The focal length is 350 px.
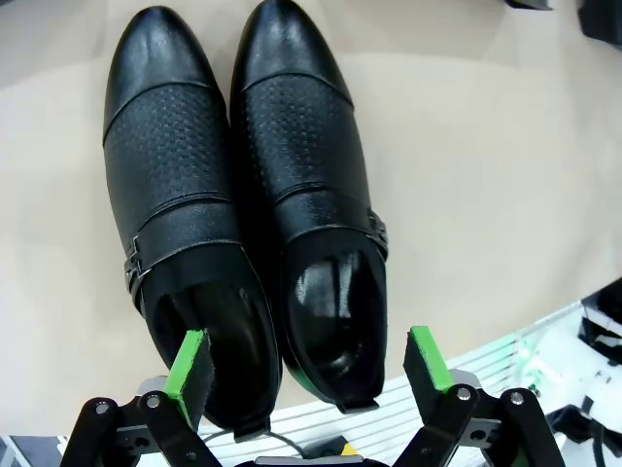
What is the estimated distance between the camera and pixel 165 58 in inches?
6.91

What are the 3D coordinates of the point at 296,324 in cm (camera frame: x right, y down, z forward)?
(-0.7, 4.4, 17.8)

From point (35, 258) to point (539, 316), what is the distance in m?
0.548

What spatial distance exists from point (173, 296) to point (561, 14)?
520 millimetres

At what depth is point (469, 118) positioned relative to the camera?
291 mm

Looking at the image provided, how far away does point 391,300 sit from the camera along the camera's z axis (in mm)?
306

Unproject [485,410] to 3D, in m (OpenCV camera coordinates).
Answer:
(0.056, 0.055, 0.095)

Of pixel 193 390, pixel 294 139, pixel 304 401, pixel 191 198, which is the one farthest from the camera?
pixel 304 401

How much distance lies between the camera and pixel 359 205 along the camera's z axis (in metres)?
0.191

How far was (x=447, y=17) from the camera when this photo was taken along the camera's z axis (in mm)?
262

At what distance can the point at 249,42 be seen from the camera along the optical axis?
0.646 ft

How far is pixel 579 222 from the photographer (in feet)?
1.234

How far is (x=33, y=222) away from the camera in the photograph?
0.205 meters

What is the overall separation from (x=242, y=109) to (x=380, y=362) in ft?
0.565

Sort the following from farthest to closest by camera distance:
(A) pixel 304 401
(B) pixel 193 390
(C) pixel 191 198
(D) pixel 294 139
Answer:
(A) pixel 304 401 → (D) pixel 294 139 → (C) pixel 191 198 → (B) pixel 193 390

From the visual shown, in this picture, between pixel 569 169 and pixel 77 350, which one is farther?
pixel 569 169

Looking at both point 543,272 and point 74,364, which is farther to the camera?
point 543,272

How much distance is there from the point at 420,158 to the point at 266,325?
19.6 centimetres

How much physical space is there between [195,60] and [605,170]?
539 mm

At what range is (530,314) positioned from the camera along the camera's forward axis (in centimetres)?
37.9

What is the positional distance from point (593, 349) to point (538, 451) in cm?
70.6

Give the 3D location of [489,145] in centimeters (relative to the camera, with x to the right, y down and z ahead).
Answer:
(17.3, -9.0, 30.4)
